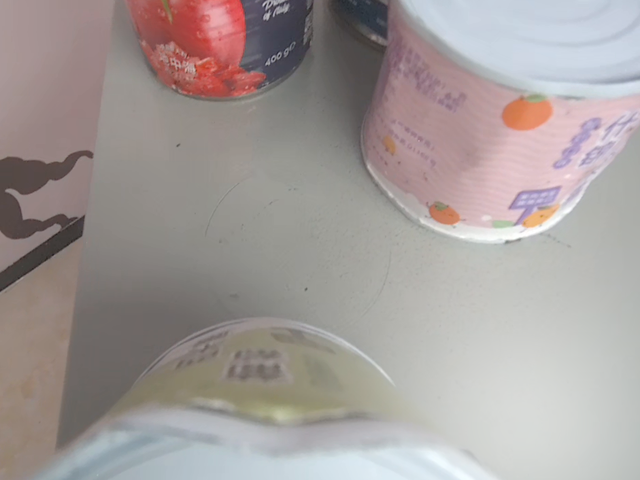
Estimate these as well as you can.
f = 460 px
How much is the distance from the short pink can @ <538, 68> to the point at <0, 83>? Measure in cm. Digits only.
47.7

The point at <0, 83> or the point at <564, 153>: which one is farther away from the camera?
point at <0, 83>

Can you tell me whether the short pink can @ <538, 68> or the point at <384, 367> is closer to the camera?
short pink can @ <538, 68>

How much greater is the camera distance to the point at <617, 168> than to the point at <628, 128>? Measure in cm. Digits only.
5.3

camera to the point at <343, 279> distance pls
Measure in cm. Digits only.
14.5

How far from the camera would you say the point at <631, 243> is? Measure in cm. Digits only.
15.6

